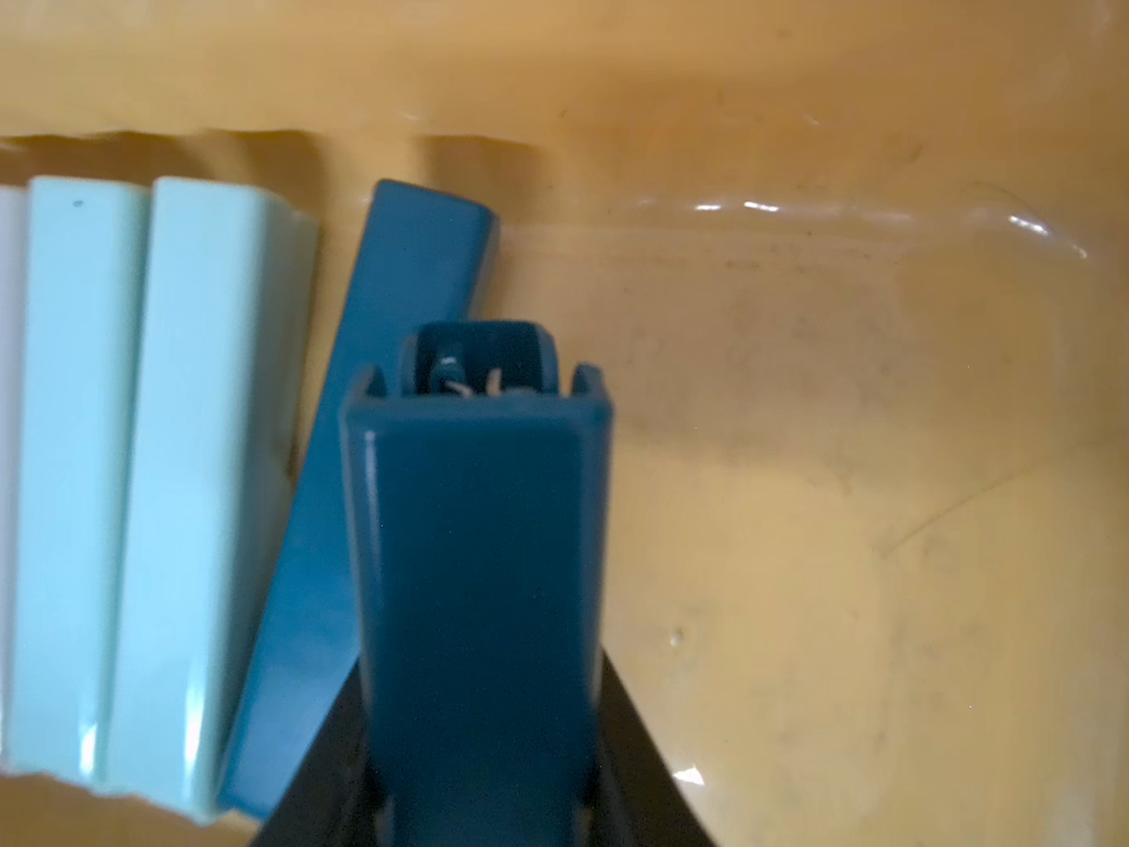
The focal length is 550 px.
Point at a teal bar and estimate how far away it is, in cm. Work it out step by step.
Location: (87, 216)
Edge pixels: (64, 778), (89, 180)
Size in the image = √((89 − 64)² + (778 − 180)²) = 599 px
Real size ≈ 13.0 cm
Distance = focal length × real size ÷ size in the image = 550 × 13.0 ÷ 599 = 11.9 cm
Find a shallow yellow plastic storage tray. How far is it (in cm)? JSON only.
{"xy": [877, 150], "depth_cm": 11.4}
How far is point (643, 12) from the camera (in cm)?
8.7
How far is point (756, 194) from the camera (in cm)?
13.2
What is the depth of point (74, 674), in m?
0.128
